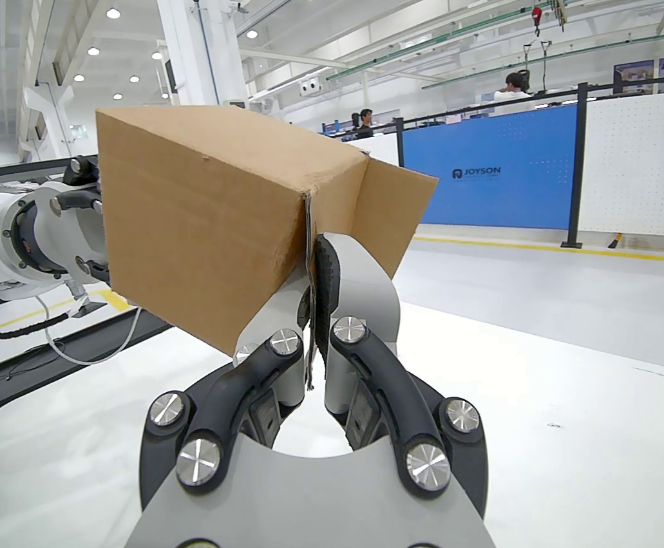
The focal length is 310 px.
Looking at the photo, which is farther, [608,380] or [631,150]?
[631,150]

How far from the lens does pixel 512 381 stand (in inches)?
14.03

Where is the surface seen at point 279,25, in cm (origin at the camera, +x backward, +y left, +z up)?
(-516.9, 96.0, 434.7)

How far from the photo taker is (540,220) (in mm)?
2379

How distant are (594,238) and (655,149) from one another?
68.5 centimetres

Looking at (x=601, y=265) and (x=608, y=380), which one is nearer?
(x=608, y=380)

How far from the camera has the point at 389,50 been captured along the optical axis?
16.781ft

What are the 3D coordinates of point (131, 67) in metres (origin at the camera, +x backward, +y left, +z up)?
(-5.246, 3.625, 3.671)

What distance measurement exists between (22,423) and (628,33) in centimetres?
622.6

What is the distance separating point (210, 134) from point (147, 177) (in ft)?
0.091

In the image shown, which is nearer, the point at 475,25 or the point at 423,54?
the point at 475,25

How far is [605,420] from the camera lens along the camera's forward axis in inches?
11.49

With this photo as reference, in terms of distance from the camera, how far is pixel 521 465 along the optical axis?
0.269 metres

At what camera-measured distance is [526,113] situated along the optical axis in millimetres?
2163

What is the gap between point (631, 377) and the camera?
1.085ft

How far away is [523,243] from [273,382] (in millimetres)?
2876

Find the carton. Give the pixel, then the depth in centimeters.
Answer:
[202,218], 11.3 centimeters

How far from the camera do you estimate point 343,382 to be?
3.41 inches
